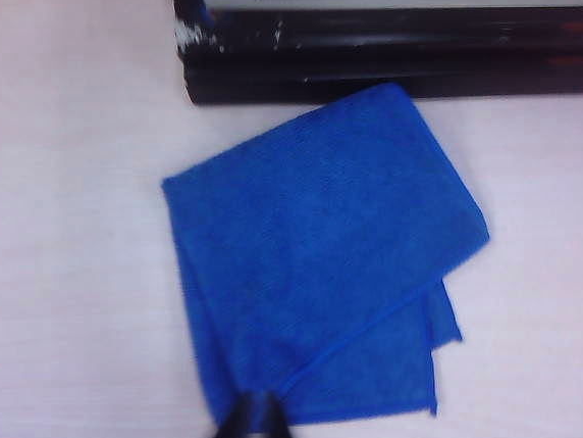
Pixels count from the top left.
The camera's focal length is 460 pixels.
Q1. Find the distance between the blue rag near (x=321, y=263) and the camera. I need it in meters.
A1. Around 0.282 m.

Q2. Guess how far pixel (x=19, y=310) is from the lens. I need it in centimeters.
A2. Around 29.2 cm.

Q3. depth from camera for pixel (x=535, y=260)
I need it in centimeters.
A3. Around 29.5 cm.

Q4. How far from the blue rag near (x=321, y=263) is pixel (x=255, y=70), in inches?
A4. Around 4.8 in.

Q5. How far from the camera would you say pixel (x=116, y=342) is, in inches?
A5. Around 11.4 in.

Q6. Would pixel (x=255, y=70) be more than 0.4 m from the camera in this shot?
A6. Nope.

